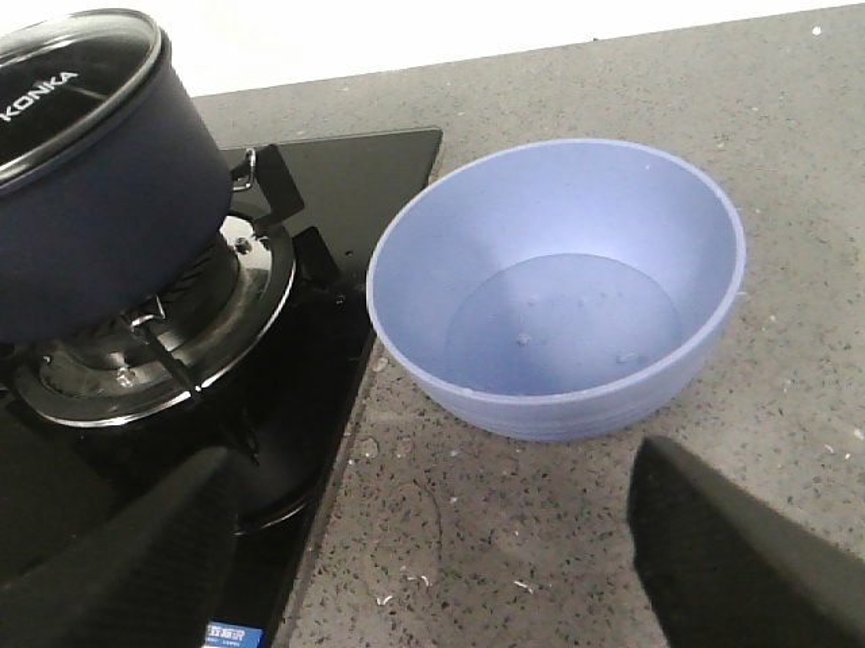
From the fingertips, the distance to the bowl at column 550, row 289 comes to 0.22 meters.
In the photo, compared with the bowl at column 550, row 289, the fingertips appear lower.
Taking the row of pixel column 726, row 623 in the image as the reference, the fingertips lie above it.
